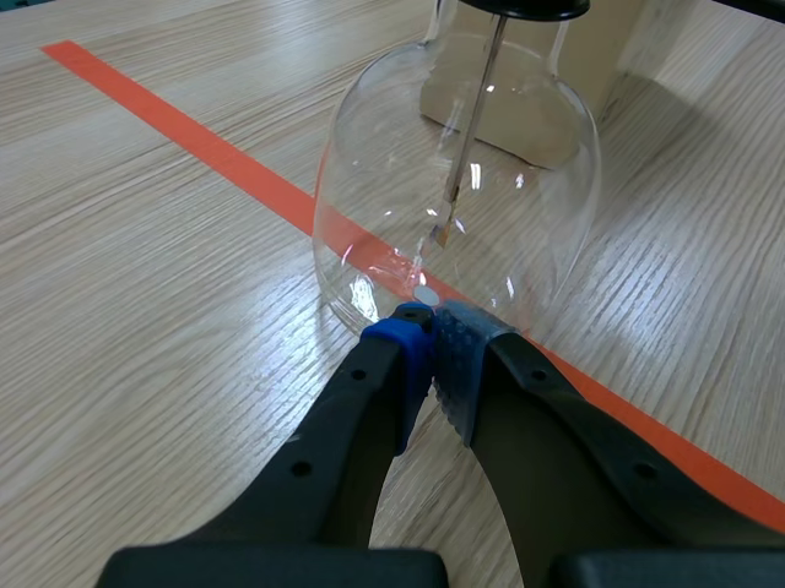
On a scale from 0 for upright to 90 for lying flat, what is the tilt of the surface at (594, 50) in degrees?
1

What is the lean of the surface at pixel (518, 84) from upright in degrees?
5

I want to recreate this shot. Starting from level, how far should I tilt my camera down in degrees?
50

